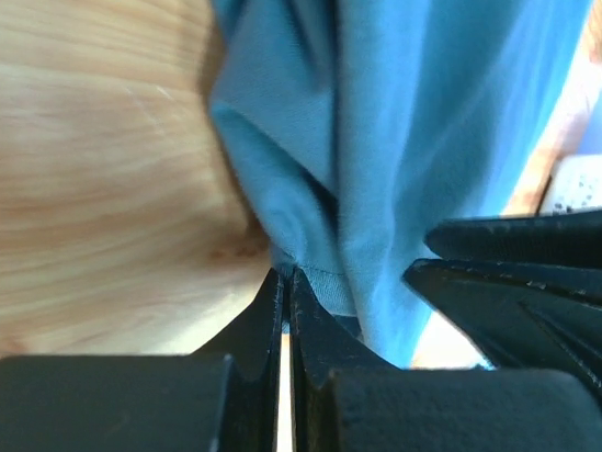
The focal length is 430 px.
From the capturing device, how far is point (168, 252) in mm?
121

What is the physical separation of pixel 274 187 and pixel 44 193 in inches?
2.30

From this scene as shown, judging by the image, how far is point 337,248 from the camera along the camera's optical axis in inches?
5.43

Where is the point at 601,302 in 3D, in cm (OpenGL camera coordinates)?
(7.3, -1.9, -10.5)

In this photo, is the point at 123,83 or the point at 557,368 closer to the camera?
the point at 123,83

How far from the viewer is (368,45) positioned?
11.3 cm

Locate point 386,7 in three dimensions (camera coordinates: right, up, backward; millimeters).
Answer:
(22, 57, -112)

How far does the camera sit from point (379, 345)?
0.552ft

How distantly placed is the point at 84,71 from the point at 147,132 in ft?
0.066

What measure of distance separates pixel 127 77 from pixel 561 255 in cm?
13.6

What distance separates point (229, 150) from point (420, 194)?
0.253 ft

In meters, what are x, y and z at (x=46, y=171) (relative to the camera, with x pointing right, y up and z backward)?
(-0.054, 0.011, -0.088)

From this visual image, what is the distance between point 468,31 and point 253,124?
0.082 m

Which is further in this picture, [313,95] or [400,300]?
[400,300]

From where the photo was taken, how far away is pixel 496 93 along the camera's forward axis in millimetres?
162

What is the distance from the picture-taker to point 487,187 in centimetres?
18.1

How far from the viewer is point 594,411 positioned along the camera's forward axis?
0.106ft

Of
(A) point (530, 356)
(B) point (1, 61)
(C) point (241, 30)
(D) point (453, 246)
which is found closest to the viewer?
(B) point (1, 61)

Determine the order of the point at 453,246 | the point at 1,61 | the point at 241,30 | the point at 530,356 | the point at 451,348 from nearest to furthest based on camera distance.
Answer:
the point at 1,61 < the point at 241,30 < the point at 530,356 < the point at 453,246 < the point at 451,348

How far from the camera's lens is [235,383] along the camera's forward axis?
39mm

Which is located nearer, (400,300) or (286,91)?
(286,91)

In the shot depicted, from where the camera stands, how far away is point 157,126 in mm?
105
